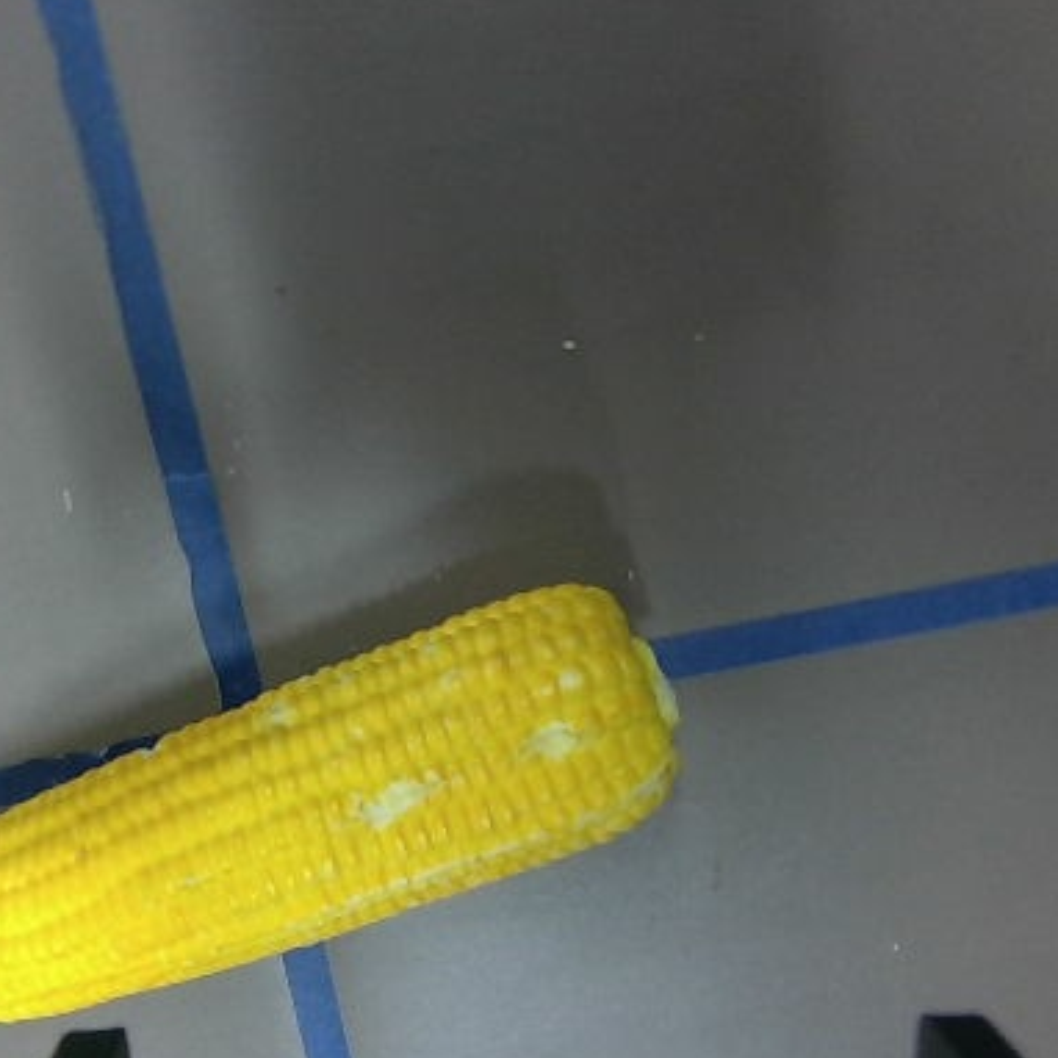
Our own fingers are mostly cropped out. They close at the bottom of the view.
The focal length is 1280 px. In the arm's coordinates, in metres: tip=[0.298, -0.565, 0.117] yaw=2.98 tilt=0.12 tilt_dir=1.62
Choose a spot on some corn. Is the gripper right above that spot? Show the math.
Corn: at (491, 743)
Where the gripper would land: (475, 811)
Error right in the picture ≈ 0.003 m
Error up in the picture ≈ 0.013 m
Picture right, in the arm's axes = (cos(yaw), sin(yaw)) = (cos(2.98), sin(2.98)) = (-0.987, 0.161)
Picture up, in the arm's axes = (-sin(yaw), cos(yaw)) = (-0.161, -0.987)
Move = error right · picture right + error up · picture up = 0.003 · (-0.987, 0.161) + 0.013 · (-0.161, -0.987) = (-0.005, -0.012) m
Goal = tip + move = (0.298, -0.565) + (-0.005, -0.012) = (0.293, -0.577) m
Length of the move = √((-0.005)² + (-0.012)²) = 0.013 m
Lined up (within 0.02 m)? 0.013 < 0.02, so yes
